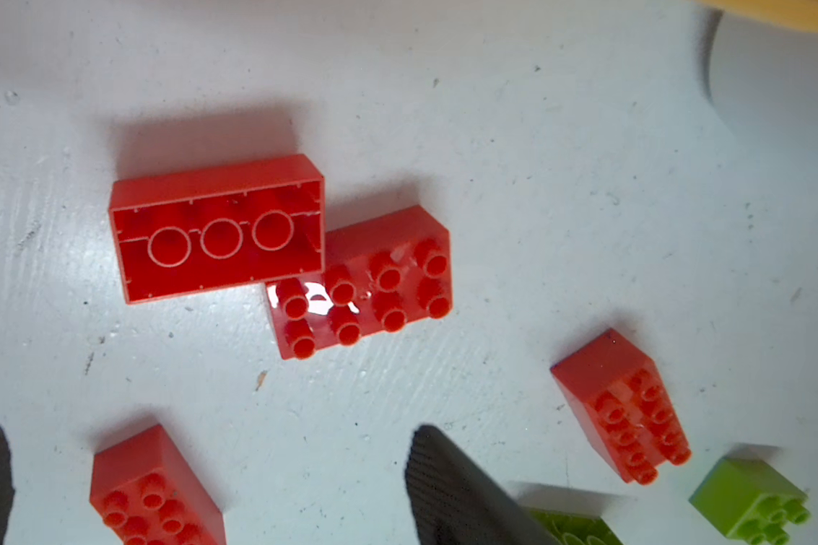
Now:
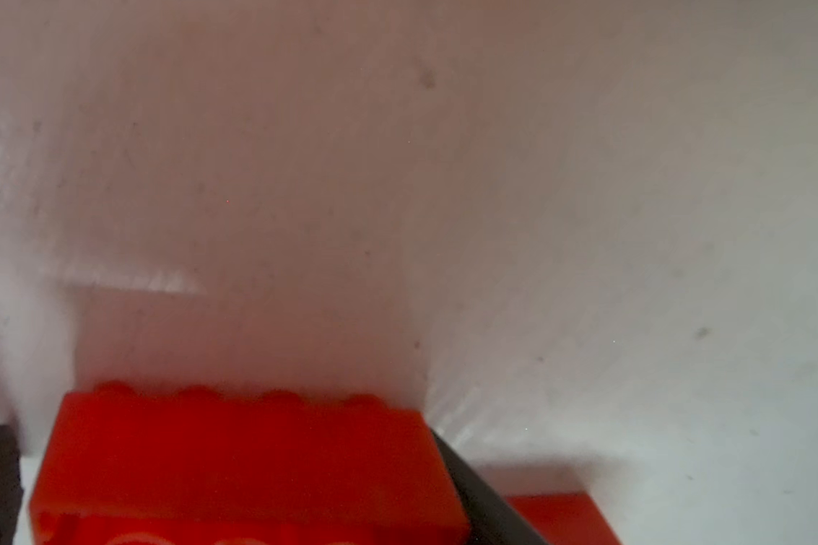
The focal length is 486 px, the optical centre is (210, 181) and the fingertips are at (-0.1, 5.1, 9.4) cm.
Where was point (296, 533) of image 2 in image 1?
[245, 208]
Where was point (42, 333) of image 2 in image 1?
[89, 159]
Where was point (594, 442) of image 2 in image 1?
[408, 167]
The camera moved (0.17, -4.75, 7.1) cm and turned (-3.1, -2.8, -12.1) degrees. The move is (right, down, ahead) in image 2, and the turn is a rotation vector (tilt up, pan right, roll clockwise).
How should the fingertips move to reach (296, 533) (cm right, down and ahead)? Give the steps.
Match in image 1: (245, 208)
Lens distortion: small
Without the rotation = (245, 208) rotated by (3.1, 2.8, 12.1) degrees = (265, 191)
Disparity in y = 191 - 533 = -342 px
Pixels from centre = 191 - 181 = 10 px
Depth = (focal length * move down - pixels from centre * move ahead) / disparity = (486 * (-4.75) - 10 * 7.1) / (-342) = (-2308.5 - 71) / (-342) = -2379.5 / (-342) = 7.0 cm
Right of the camera: about 1.2 cm
Down from the camera: about 4.7 cm
From the fingertips = (right, down, depth) - fingertips = (1.2, 4.7, 7.0) - (-0.1, 5.1, 9.4) = (1.3, -0.4, -2.4) cm
Is that point where the fingertips would close? maybe
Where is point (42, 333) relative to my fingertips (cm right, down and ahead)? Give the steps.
Match in image 1: (89, 159)
Lens distortion: small
Without the rotation = (89, 159) rotated by (3.1, 2.8, 12.1) degrees = (123, 111)
Disparity in y = 111 - 333 = -222 px
Pixels from centre = 111 - 181 = -70 px
Depth = (focal length * move down - pixels from centre * move ahead) / disparity = (486 * (-4.75) - (-70) * 7.1) / (-222) = (-2308.5 - (-497)) / (-222) = -1811.5 / (-222) = 8.2 cm
Right of the camera: about -2.8 cm
Down from the camera: about 2.4 cm
From the fingertips = (right, down, depth) - fingertips = (-2.8, 2.4, 8.2) - (-0.1, 5.1, 9.4) = (-2.7, -2.7, -1.2) cm
Is that point where the fingertips would close? no
